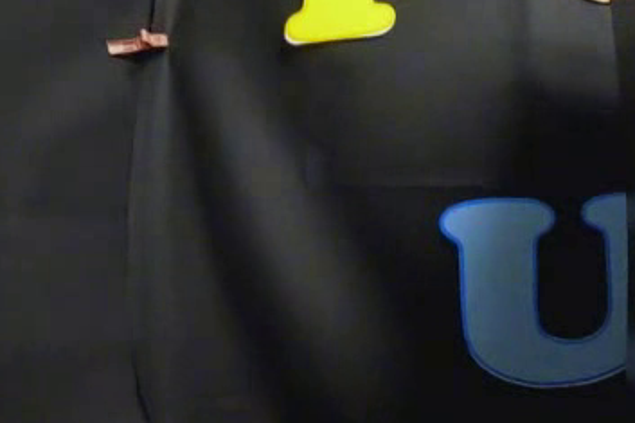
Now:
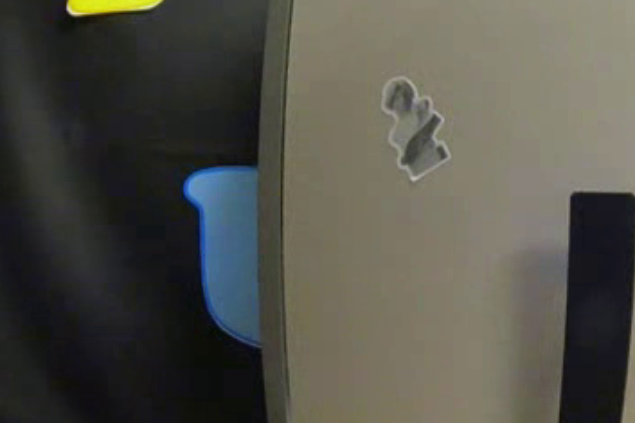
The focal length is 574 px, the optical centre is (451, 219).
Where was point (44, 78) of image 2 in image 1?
[266, 111]
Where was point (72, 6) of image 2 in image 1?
[290, 34]
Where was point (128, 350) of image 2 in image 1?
[378, 393]
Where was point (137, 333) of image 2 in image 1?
[389, 376]
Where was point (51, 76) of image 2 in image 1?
[275, 109]
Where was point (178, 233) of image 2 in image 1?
[436, 270]
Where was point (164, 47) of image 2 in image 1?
[404, 75]
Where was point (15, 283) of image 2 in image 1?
[248, 328]
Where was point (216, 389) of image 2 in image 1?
out of view
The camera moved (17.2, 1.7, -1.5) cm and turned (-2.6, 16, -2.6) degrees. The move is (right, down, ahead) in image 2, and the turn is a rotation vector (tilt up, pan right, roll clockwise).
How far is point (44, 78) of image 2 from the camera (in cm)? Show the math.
Same point in image 1: (266, 111)
Lens distortion: too large to triangulate
Estimated depth ≈ 75.0 cm
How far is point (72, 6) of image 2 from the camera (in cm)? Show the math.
Same point in image 1: (290, 34)
Lens distortion: too large to triangulate
Estimated depth ≈ 75.7 cm
